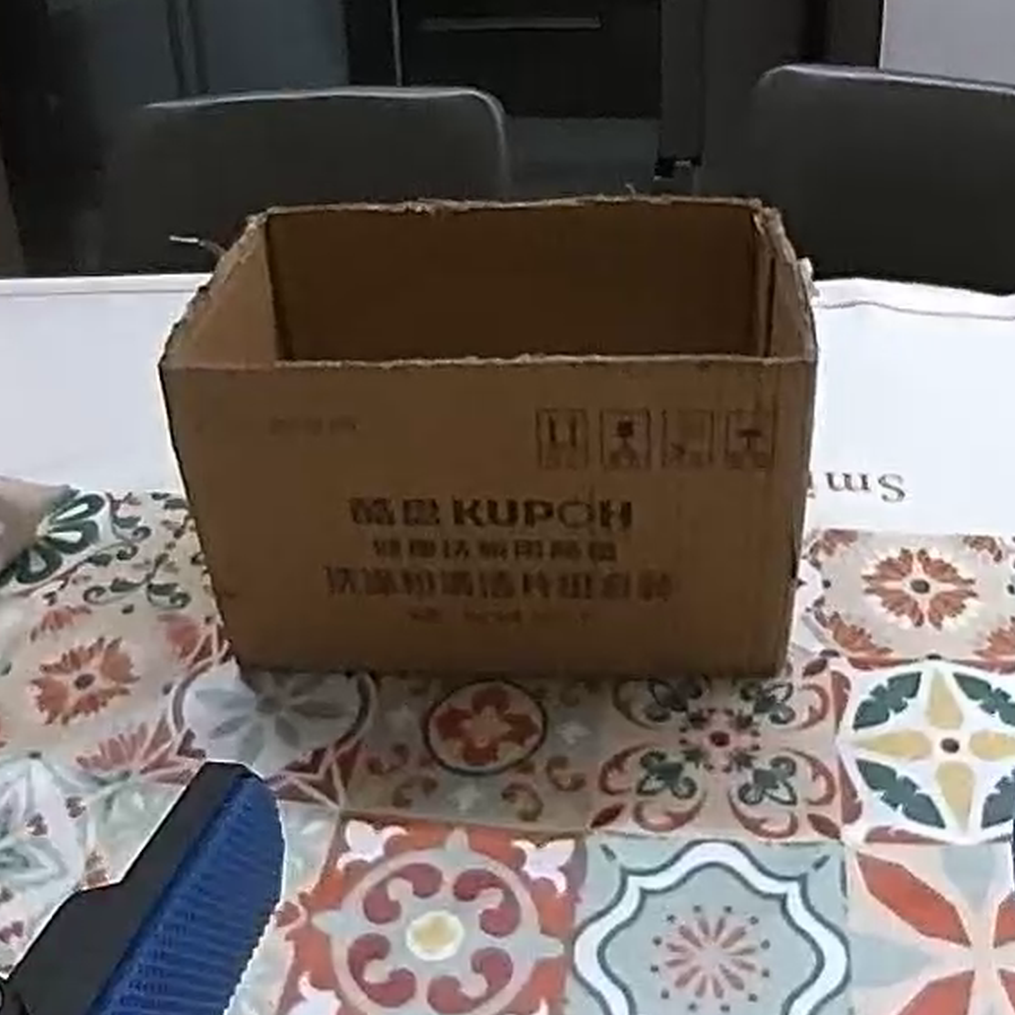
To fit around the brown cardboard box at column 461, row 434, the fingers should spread 23 centimeters.
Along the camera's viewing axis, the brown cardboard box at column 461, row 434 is 37 centimeters out.
